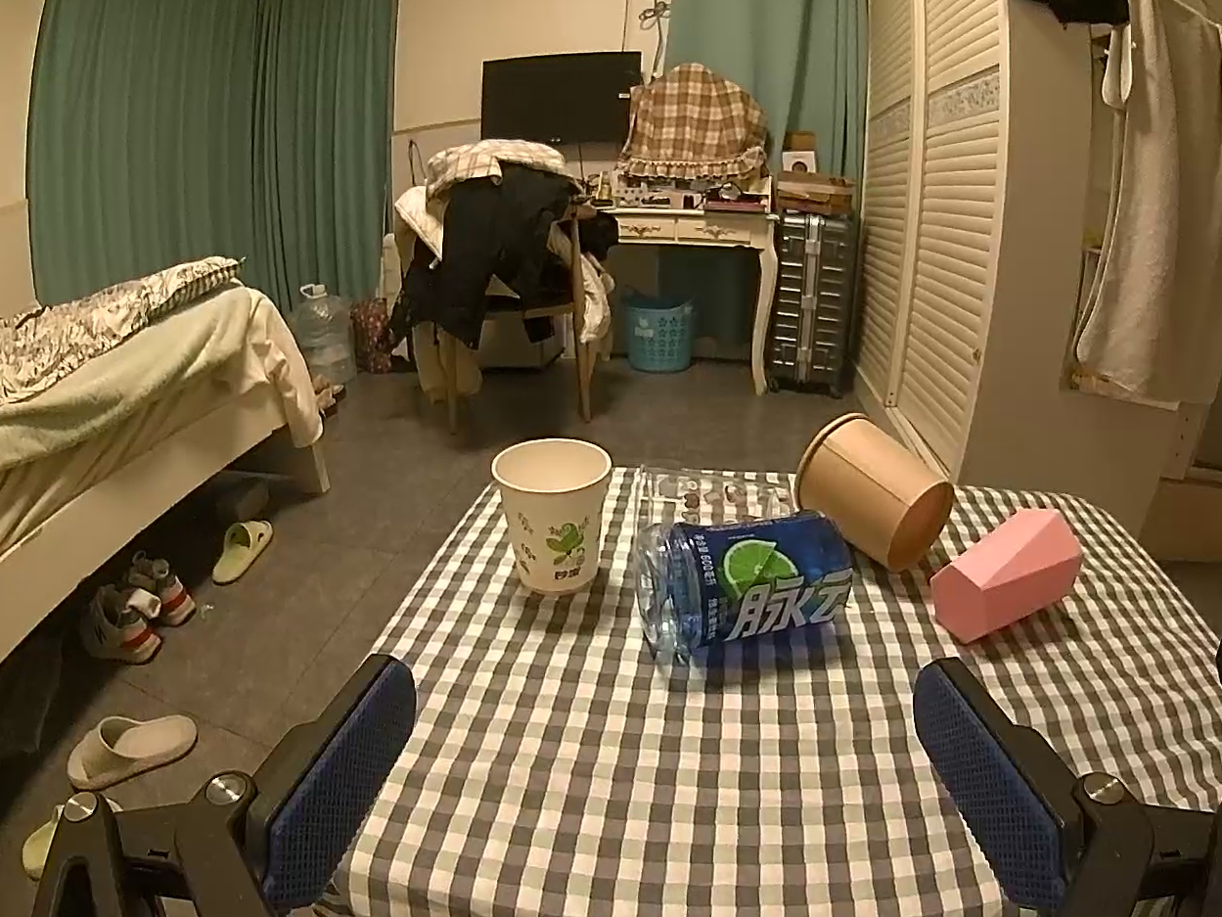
Which way should the camera pan to push the brown paper cup near (872, 490) out of the frame as quickly as possible: right or left?
=> Left.
Would sliding the white paper cup near (551, 514) a little rightward in the image bring it nearer to the pink faceted cup near (1007, 573)?
=> Yes.
If I drag the white paper cup near (551, 514) straight away from the brown paper cup near (872, 490), which way does it move in the image, right or left?
=> Left.
Shifting my gaze from the pink faceted cup near (1007, 573) to the blue-labelled plastic bottle near (747, 591) in this shot, do my eyes move right or left?
=> Left.
